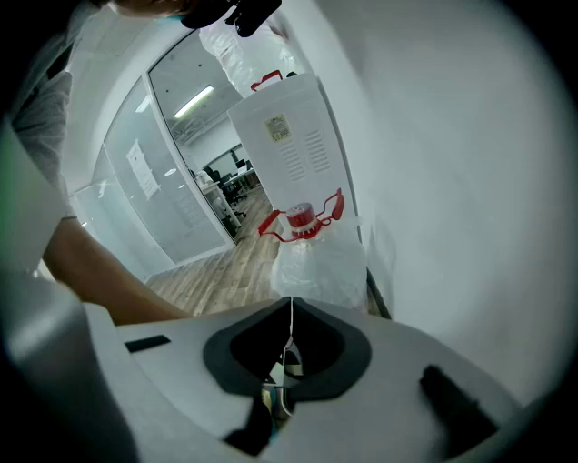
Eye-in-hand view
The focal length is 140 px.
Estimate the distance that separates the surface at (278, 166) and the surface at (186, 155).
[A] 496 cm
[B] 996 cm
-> [A]
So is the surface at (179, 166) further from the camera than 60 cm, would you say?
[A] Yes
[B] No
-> [A]
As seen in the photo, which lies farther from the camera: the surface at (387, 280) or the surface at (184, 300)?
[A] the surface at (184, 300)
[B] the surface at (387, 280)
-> [A]
